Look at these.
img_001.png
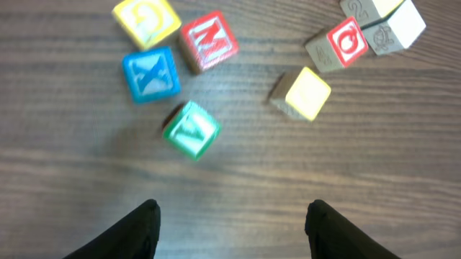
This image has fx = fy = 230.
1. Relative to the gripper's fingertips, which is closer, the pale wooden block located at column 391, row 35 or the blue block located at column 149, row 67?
blue block
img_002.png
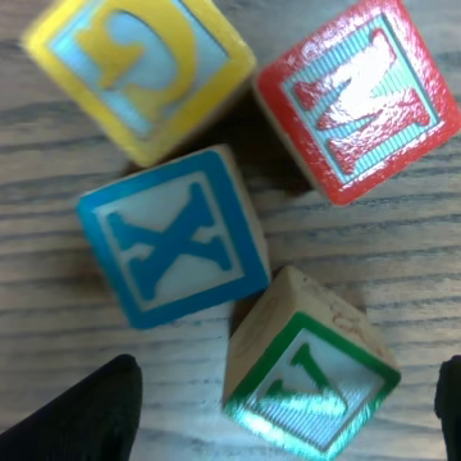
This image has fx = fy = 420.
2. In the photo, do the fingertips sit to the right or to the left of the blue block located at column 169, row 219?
right
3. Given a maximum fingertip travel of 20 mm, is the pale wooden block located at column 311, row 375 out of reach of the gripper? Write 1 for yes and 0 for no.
0
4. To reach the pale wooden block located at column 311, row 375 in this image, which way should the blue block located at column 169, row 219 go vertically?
down
